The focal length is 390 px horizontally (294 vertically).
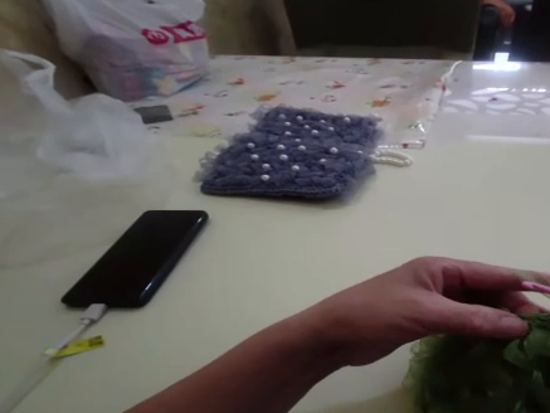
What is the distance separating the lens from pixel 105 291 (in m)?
0.429

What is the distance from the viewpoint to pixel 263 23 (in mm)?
1660

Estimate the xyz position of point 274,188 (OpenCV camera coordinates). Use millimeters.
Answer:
(5, -29, 529)

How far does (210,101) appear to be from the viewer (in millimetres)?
965

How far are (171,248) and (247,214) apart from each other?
9.9 cm

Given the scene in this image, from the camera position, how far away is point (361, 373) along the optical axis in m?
0.268

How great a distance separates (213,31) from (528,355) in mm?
1528

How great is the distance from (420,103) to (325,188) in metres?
0.443

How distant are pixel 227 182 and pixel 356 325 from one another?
0.398 meters

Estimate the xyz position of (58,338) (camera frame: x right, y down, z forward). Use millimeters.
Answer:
(-173, 151, 393)

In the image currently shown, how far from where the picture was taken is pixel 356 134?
61.5 cm

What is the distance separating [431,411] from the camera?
0.202 metres

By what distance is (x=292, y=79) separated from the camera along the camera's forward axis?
1052 mm

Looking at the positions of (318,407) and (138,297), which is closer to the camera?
(318,407)

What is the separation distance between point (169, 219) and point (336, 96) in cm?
56.3

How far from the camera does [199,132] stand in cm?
79.8

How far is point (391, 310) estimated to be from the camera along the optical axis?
7.45 inches

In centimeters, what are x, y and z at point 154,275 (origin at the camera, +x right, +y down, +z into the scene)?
(-11.1, 9.3, 44.1)

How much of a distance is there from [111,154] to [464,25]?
4.296 feet
